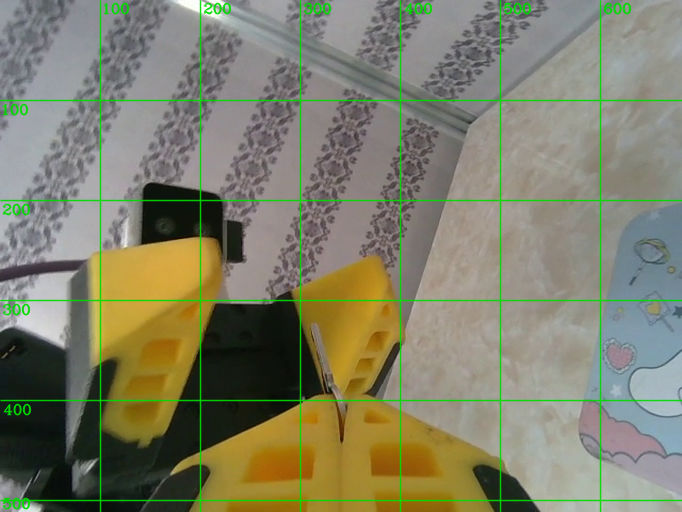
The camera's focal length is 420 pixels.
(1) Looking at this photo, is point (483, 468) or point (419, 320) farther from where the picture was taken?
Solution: point (419, 320)
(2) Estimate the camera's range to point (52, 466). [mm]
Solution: about 204 millimeters
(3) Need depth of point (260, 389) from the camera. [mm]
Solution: about 183 millimeters
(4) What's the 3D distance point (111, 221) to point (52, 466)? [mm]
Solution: about 553 millimeters
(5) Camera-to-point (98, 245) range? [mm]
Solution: about 670 millimeters
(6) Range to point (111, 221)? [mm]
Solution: about 677 millimeters
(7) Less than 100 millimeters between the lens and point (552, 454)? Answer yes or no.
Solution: no
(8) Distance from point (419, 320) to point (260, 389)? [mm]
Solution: about 500 millimeters
